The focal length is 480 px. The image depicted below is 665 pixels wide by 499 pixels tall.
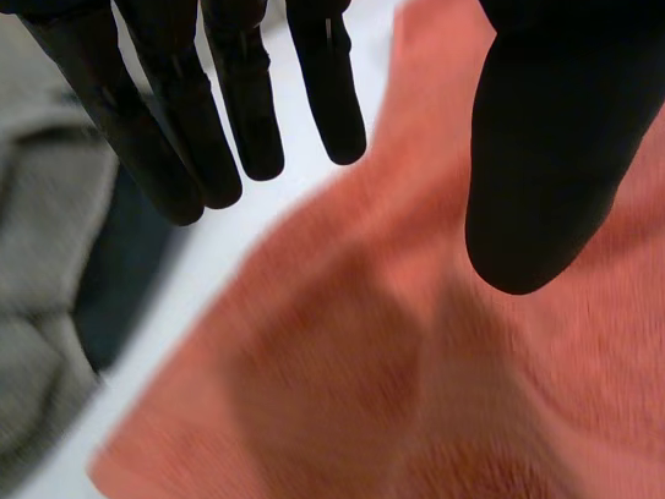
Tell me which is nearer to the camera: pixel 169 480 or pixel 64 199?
pixel 169 480

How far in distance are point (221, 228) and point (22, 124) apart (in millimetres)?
146

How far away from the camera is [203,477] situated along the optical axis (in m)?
0.213

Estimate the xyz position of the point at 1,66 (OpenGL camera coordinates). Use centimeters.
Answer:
(-40.1, 22.2, -56.8)

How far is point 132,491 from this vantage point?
0.220 meters

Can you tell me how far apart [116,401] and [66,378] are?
0.114 feet

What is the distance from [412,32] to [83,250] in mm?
301

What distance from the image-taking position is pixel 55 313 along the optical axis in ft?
0.910

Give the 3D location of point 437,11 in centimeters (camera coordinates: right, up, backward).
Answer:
(8.7, 19.7, -40.0)

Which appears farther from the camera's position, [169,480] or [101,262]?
[101,262]

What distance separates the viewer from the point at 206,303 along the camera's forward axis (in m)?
0.283

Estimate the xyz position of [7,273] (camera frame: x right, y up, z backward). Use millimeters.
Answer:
(-190, -14, -273)

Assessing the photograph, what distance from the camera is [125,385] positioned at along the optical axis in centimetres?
26.5

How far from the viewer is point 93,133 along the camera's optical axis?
33.2 centimetres

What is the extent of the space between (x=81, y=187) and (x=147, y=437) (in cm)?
18.1

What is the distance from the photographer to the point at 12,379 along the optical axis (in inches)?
10.13

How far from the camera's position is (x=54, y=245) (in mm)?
292

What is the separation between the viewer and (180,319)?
0.281 m

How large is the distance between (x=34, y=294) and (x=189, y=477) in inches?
5.77

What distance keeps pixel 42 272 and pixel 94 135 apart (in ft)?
0.356
